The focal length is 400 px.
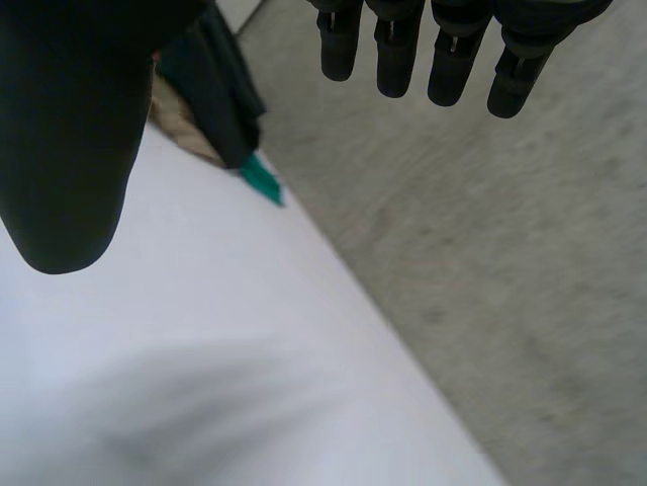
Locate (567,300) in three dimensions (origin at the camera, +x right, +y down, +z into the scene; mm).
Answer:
(347, 85, 553)

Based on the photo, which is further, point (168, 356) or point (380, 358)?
point (380, 358)

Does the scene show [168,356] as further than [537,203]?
No

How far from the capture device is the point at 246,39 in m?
0.94

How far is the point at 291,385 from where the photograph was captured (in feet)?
1.17

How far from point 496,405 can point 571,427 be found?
9.4 cm

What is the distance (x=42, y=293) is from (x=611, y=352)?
632 mm

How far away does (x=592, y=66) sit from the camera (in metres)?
0.57

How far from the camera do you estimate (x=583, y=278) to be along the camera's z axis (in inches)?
21.53

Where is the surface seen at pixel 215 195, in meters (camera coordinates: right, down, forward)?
(-0.137, -0.058, 0.526)

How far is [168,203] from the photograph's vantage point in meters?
0.42

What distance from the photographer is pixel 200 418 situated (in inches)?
10.32

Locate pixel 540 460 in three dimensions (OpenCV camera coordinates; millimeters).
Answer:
(305, 305, 545)

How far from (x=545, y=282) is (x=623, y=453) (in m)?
0.23

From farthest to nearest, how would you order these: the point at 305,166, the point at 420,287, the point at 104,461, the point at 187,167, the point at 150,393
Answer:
the point at 305,166 > the point at 420,287 > the point at 187,167 > the point at 150,393 > the point at 104,461

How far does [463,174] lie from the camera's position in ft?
2.12

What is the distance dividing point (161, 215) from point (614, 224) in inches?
22.68

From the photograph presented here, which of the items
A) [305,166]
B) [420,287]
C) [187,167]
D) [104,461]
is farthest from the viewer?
[305,166]

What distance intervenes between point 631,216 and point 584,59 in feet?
0.79

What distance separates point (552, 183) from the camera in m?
0.58

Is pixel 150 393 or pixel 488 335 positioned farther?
pixel 488 335

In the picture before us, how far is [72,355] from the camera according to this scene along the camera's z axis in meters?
0.23

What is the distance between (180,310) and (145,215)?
11.2 cm
